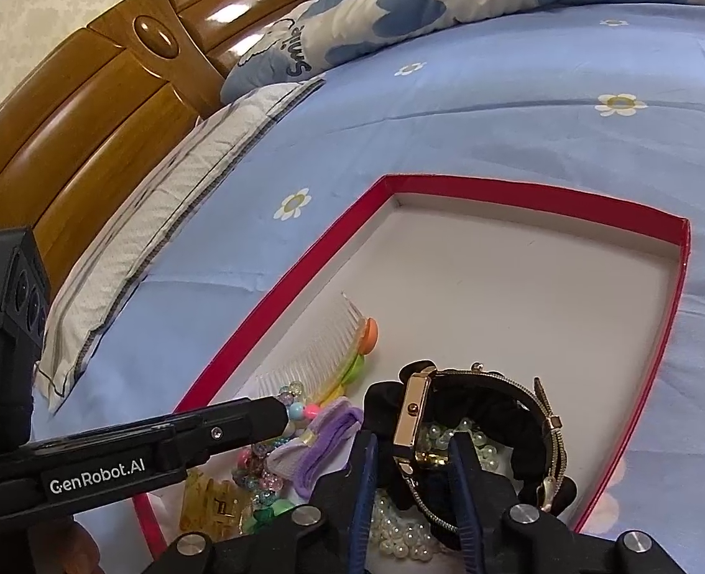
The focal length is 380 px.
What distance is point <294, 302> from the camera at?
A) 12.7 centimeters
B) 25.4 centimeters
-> B
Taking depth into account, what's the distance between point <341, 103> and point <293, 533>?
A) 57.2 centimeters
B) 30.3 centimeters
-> A
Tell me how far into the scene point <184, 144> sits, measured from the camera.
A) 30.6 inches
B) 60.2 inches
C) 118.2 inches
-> A
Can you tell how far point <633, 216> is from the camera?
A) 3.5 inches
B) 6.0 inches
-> B
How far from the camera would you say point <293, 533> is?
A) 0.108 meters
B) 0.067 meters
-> B
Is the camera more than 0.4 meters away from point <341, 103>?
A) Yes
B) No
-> A
